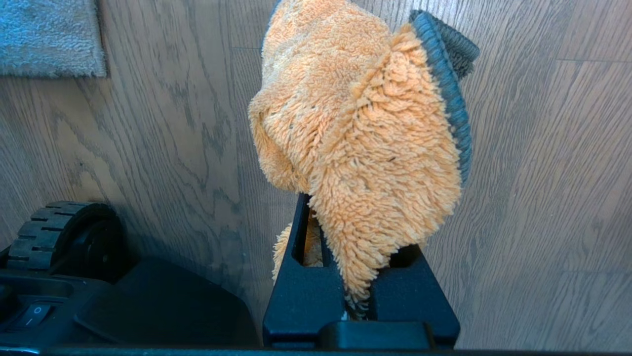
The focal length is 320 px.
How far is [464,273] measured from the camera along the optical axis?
51.9cm

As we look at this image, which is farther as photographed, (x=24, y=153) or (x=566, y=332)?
(x=566, y=332)

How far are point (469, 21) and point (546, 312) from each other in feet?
1.659

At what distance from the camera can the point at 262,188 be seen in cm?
45.7

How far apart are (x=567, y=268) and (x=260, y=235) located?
49.3 cm

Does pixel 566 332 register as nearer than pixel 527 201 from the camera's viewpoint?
No

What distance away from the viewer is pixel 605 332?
559 millimetres

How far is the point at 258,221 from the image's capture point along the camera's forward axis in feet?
1.574

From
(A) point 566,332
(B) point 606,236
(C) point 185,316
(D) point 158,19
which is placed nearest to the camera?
(D) point 158,19

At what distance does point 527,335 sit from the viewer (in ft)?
1.878

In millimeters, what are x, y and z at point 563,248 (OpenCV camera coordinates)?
(384, 113, 490)

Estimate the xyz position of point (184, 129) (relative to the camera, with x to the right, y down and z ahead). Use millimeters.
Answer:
(-176, -62, 422)

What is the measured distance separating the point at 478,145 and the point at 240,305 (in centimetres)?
44.5

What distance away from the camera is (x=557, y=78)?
15.15 inches

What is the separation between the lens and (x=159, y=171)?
0.450 metres

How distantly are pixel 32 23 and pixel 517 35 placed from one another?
21.39 inches

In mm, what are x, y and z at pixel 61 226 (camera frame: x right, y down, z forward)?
(-308, 61, 380)

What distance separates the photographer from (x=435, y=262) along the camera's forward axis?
1.677ft

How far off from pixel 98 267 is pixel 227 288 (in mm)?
193

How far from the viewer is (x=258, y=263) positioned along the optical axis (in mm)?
514

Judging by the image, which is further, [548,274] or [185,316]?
[548,274]

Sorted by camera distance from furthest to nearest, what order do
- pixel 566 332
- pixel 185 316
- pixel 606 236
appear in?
pixel 566 332 > pixel 606 236 > pixel 185 316

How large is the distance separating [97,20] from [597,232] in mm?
732
